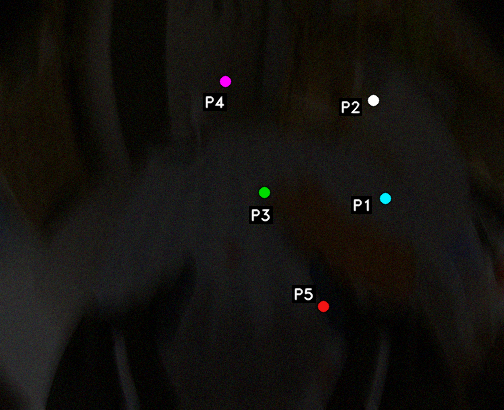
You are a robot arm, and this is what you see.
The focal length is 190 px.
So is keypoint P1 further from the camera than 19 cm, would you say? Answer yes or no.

yes

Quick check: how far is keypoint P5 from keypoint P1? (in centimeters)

approximately 25.7 cm

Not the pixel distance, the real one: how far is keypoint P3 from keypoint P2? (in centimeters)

approximately 219.0 cm

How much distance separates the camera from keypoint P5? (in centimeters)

approximately 8.6 cm

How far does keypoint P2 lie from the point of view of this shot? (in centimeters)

approximately 152.5 cm

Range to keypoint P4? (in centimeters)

approximately 145.4 cm

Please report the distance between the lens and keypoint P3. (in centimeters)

approximately 23.9 cm

